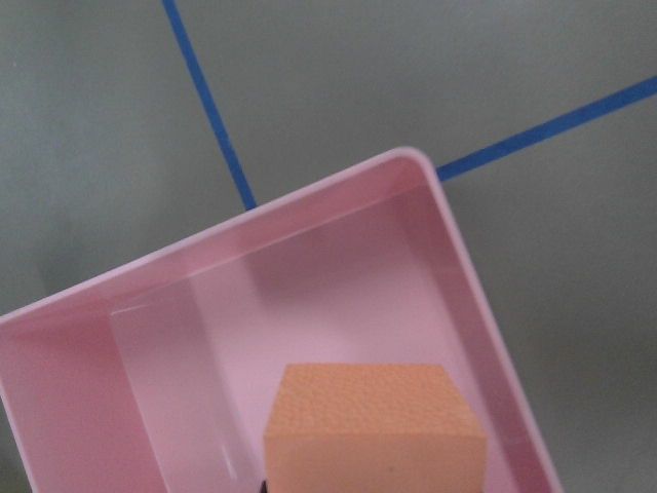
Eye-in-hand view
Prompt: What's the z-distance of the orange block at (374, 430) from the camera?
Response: 11 centimeters

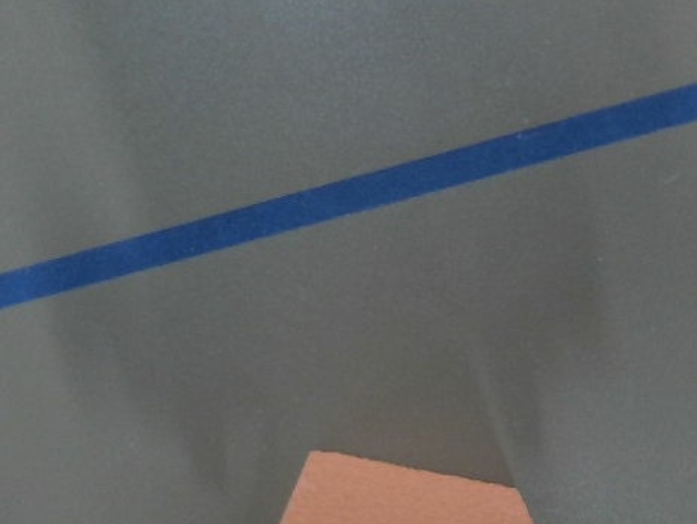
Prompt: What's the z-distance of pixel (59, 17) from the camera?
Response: 21 centimeters

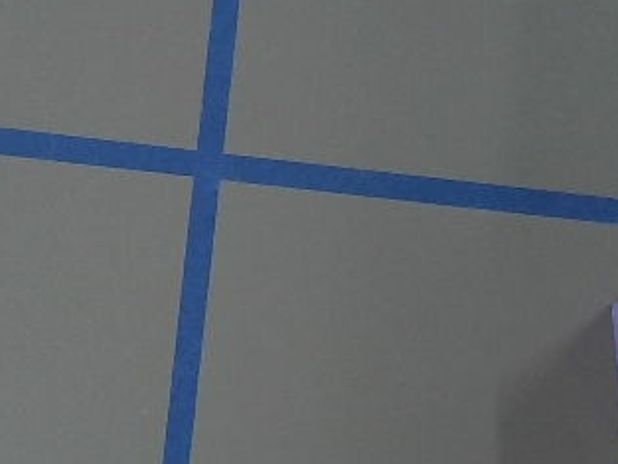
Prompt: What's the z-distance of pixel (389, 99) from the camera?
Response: 35 centimeters

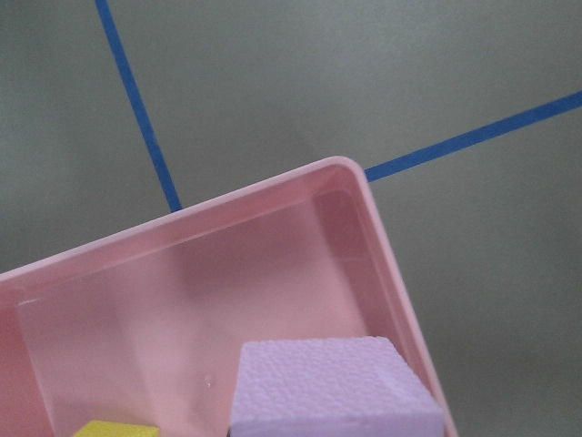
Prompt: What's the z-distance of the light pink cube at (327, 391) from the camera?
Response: 9 centimeters

